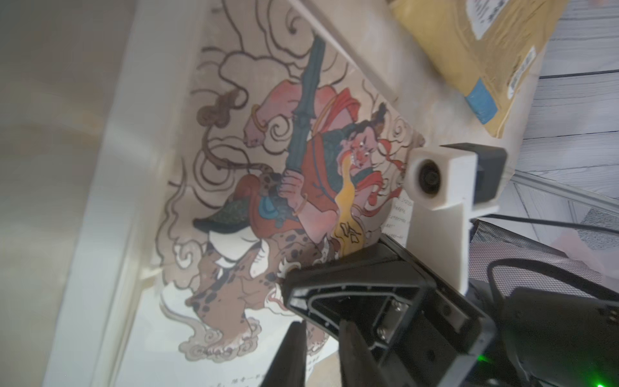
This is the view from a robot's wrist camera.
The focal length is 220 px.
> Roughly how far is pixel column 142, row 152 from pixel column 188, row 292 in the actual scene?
6.4 centimeters
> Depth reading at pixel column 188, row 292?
10.2 centimeters
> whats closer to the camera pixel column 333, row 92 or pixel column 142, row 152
pixel column 142, row 152
